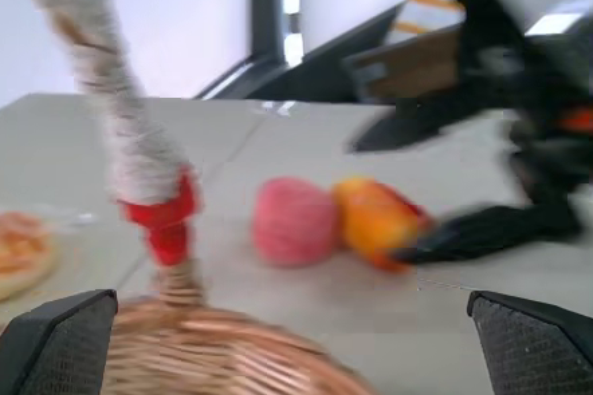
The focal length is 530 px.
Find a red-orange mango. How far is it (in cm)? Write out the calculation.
Position in the image: (381, 217)
Edge pixels: (355, 252), (391, 188)
Apparent size = √((391 - 355)² + (252 - 188)²) = 73 px
True size ≈ 5.0 cm
Distance = focal length × true size / apparent size = 530 × 5.0 / 73 = 36.3 cm
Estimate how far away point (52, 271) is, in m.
0.397
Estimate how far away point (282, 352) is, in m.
0.189
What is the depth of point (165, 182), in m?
0.154
